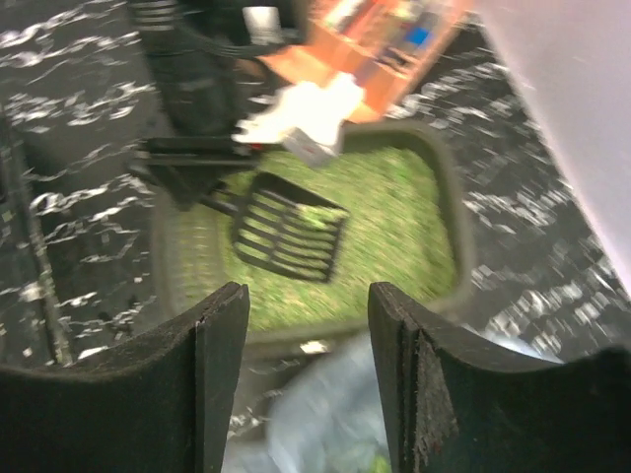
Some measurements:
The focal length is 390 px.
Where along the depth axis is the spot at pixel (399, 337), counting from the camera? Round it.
4 inches
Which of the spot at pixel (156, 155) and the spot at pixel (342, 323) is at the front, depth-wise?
the spot at pixel (156, 155)
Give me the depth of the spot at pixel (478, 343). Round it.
3 inches
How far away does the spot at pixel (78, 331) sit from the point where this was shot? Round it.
18 inches
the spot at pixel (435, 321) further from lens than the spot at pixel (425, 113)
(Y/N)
N
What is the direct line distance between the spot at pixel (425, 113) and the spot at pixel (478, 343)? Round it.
22 inches
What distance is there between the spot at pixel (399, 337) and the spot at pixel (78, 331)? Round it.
19 inches
